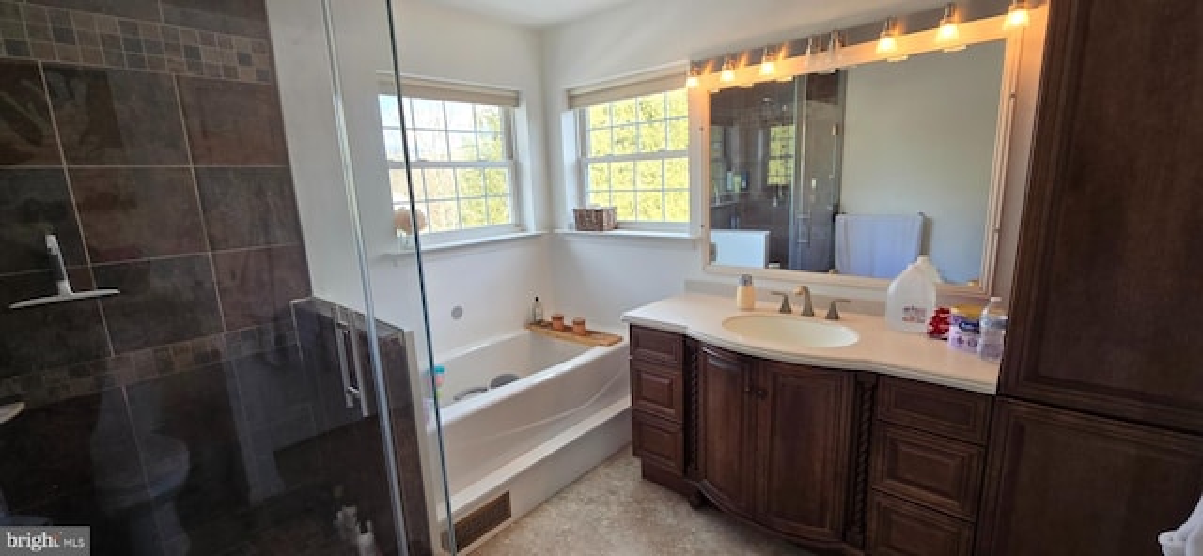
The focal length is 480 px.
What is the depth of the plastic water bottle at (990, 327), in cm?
141.9
